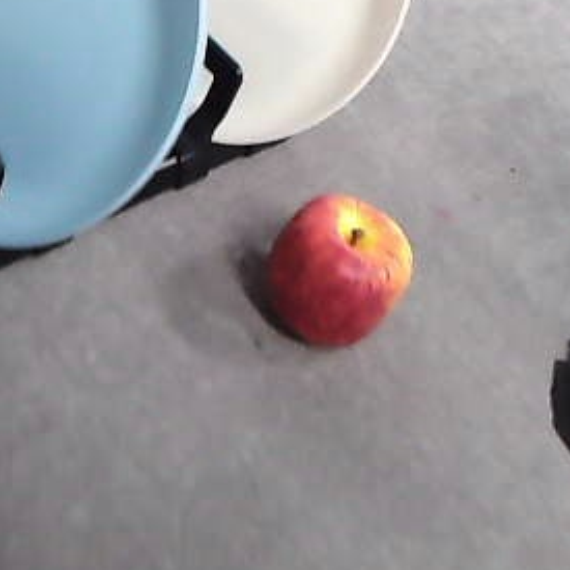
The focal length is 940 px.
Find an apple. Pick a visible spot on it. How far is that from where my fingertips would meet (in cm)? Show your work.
Where the fingertips would meet: at (242, 375), depth ≈ 13.3 cm
Apple: at (340, 258), depth ≈ 46.1 cm
Forward = object depth − fingertip depth = 46.1 − 13.3 = 32.8 cm
Right of the fingertips ≈ 4.8 cm
Down from the fingertips ≈ 0.9 cm
Distance = √(forward² + right² + down²) = √(32.8² + 4.8² + 0.9²) = 33.2 cm
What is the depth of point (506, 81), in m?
0.744
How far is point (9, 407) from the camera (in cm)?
42.4
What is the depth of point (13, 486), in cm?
40.1
